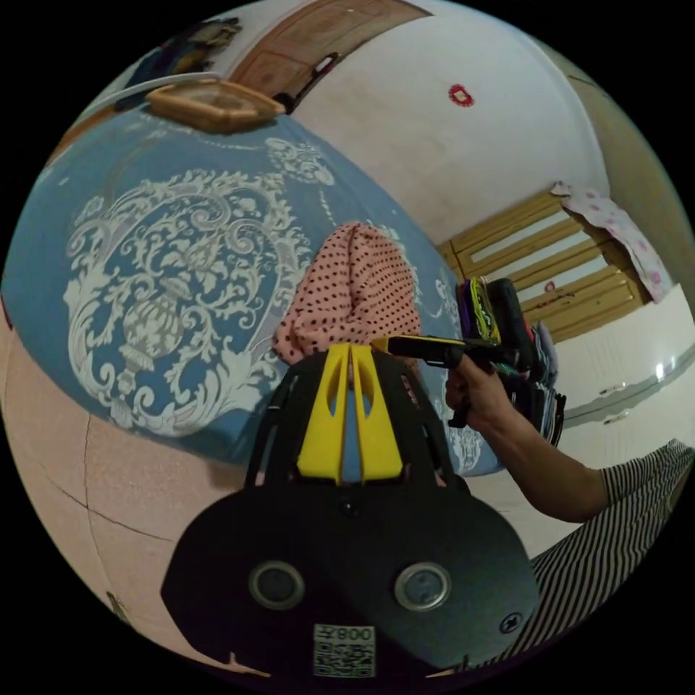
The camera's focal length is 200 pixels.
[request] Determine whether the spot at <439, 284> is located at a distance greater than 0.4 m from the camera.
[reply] yes
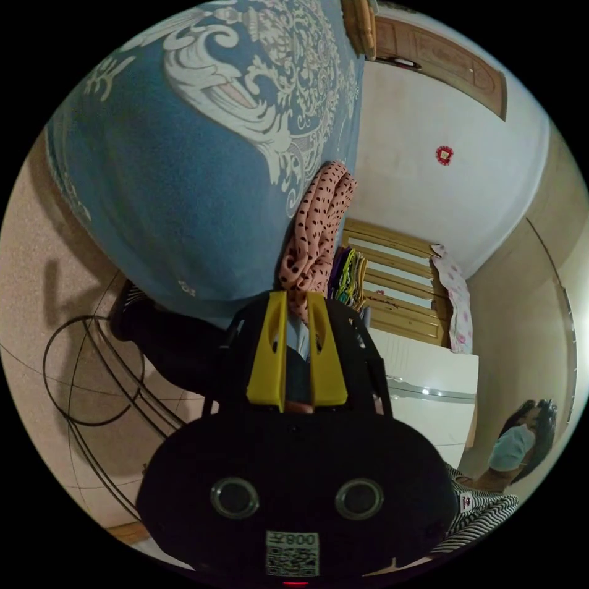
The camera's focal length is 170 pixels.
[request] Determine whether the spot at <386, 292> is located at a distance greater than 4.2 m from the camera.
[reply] no
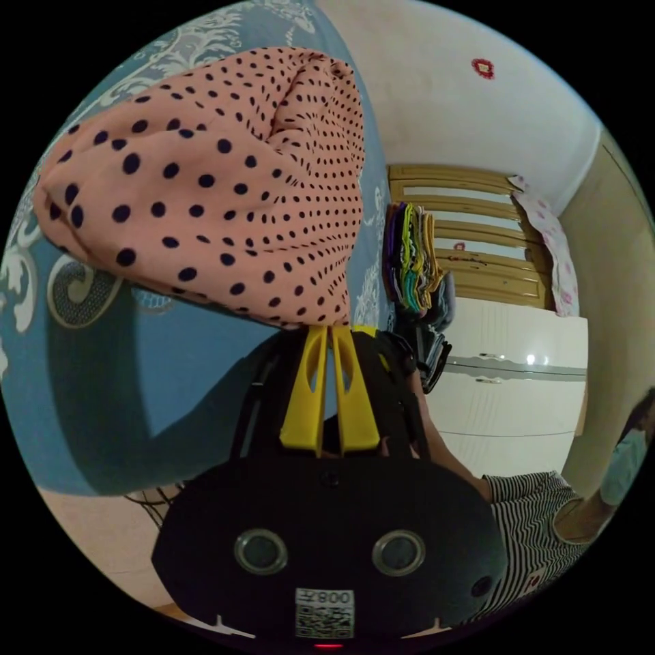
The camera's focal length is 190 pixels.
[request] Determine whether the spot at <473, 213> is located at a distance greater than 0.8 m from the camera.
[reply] yes
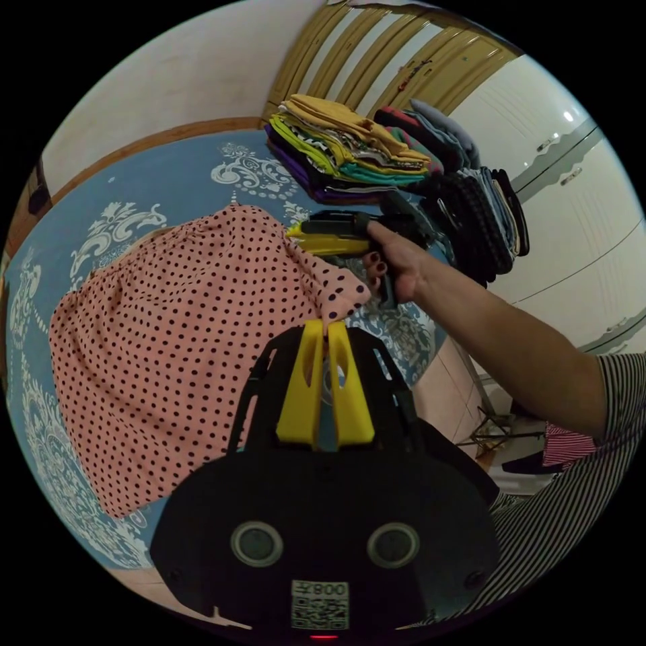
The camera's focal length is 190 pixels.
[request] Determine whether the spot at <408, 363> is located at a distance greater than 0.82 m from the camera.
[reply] no
